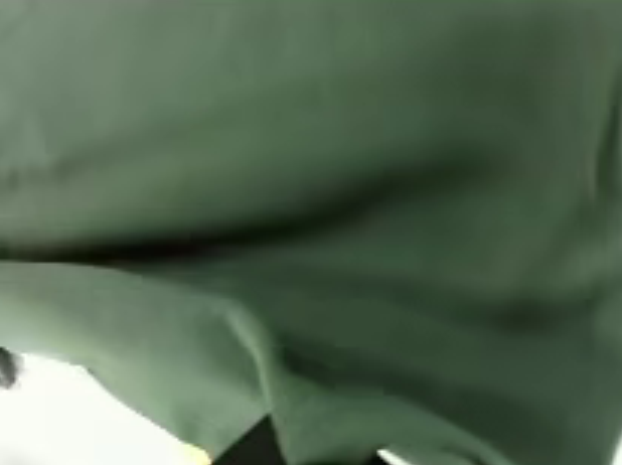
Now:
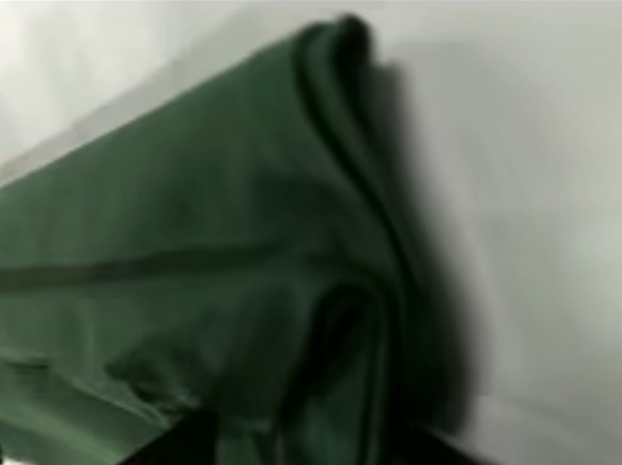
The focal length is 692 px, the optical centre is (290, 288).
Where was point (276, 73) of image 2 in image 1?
out of view
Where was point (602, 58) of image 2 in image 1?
out of view
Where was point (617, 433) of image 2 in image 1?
out of view
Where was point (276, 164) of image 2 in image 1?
out of view
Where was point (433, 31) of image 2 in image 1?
out of view
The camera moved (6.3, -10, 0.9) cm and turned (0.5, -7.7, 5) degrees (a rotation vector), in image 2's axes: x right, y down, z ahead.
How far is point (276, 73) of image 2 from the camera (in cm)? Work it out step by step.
Match in image 1: out of view, so can't triangulate
Depth ≈ 15.0 cm
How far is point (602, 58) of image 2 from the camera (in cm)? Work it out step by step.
Match in image 1: out of view, so can't triangulate
Depth ≈ 10.8 cm
